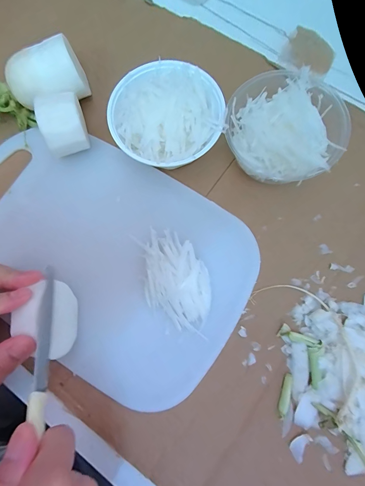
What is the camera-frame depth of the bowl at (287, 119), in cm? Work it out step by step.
Opposite edges: (225, 126), (351, 126)
Real size across the line of sight ≈ 12.6 cm
Apparent size = 351 − 225 = 126 px
Focal length ≈ 280 px
Distance = focal length × real size ÷ apparent size = 280 × 12.6 ÷ 126 = 28.0 cm
